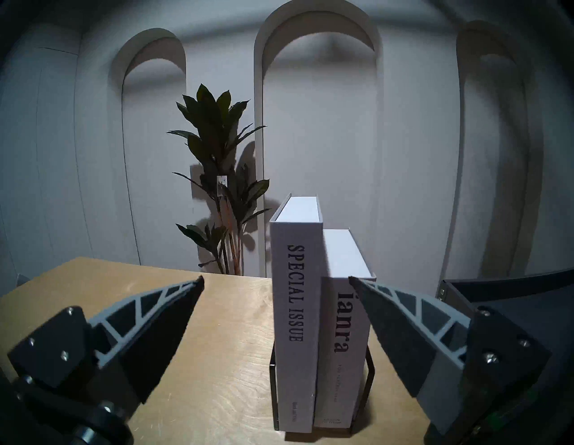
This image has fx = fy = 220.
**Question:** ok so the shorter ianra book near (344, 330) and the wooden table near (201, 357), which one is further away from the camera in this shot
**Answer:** the wooden table

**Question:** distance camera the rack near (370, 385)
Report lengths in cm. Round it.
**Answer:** 22 cm

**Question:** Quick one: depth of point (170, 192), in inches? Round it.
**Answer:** 71 in

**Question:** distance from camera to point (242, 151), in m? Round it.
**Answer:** 1.43 m

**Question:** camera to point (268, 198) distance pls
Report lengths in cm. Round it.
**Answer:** 169 cm

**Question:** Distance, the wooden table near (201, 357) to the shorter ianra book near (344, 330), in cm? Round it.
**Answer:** 33 cm

